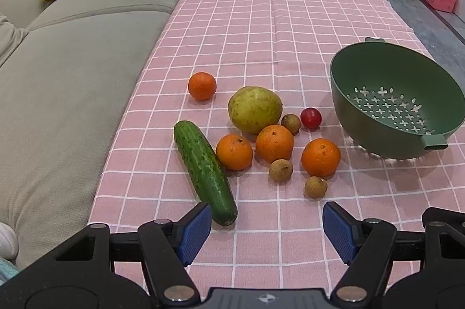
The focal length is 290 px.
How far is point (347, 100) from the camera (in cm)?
31.8
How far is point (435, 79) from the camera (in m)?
0.38
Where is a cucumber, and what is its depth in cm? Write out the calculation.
Position in the image: (204, 168)
Edge pixels: (190, 179), (221, 165)
Apparent size = √((221 − 190)² + (179 − 165)²) = 34 px
Physical size ≈ 3.7 cm
Depth = focal length × physical size ÷ apparent size = 290 × 3.7 ÷ 34 = 31.6 cm
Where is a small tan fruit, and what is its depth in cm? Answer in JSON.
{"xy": [281, 169], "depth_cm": 32.9}
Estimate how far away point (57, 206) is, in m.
0.33
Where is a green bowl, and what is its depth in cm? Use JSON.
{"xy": [399, 104], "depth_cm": 43.3}
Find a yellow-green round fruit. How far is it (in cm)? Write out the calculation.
Position in the image: (255, 108)
Edge pixels: (231, 121), (277, 95)
Apparent size = √((277 − 231)² + (121 − 95)²) = 53 px
Physical size ≈ 6.6 cm
Depth = focal length × physical size ÷ apparent size = 290 × 6.6 ÷ 53 = 36.1 cm
